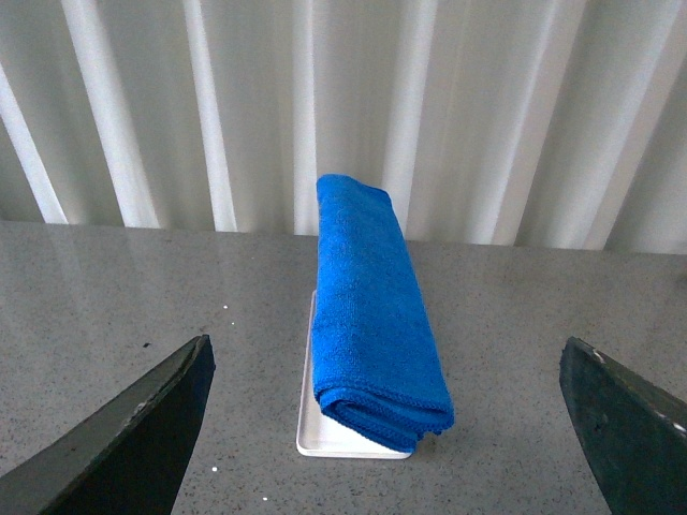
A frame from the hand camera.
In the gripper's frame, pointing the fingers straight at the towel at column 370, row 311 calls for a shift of 1 cm to the right and 14 cm down.
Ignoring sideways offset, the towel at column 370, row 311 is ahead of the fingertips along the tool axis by 21 cm.
